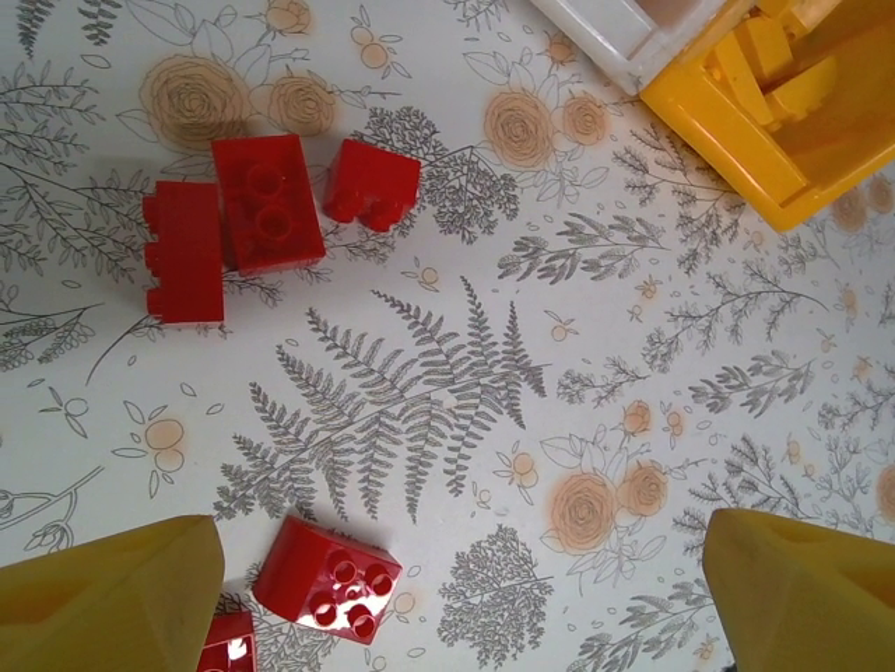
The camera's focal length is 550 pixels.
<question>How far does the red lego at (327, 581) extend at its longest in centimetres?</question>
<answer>approximately 5.0 cm</answer>
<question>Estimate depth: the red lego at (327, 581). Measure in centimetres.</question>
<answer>approximately 20.5 cm</answer>
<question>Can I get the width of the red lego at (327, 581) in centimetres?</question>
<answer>approximately 3.3 cm</answer>
